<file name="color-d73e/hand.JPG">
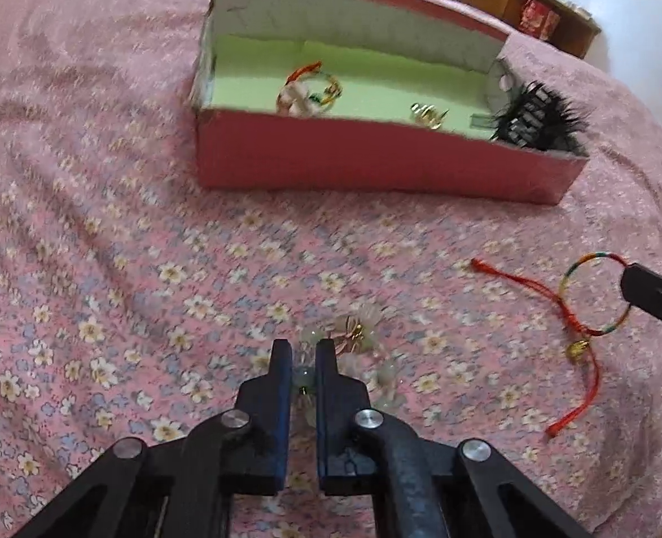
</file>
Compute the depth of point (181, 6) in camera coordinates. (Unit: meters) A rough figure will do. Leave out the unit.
0.31
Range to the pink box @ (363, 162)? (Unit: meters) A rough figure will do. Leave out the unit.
0.16
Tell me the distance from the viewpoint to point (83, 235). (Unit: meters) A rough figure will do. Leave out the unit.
0.13
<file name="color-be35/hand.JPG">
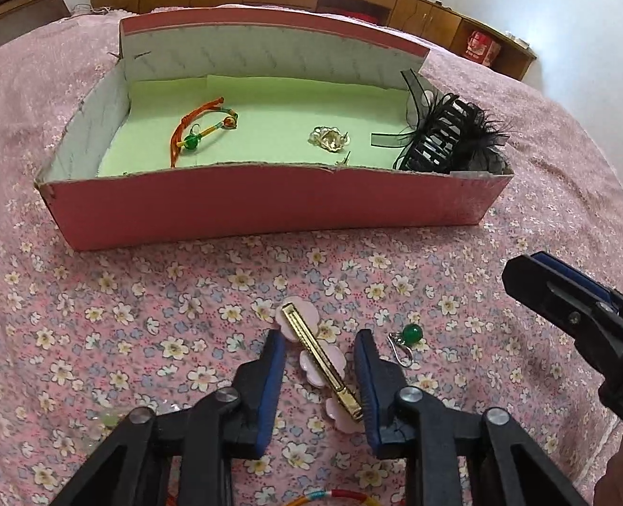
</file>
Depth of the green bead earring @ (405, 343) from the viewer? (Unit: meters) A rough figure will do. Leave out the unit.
0.13
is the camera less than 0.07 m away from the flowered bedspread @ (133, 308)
No
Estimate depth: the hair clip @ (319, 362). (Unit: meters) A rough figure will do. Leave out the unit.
0.11
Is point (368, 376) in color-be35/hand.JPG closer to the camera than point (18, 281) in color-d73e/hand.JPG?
Yes
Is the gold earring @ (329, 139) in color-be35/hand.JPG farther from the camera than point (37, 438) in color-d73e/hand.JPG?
Yes
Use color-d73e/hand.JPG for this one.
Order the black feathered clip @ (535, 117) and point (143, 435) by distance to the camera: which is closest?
point (143, 435)
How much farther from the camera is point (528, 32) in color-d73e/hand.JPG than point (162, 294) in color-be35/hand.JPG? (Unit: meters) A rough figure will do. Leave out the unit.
1.41
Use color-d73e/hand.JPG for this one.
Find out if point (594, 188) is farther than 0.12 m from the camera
Yes
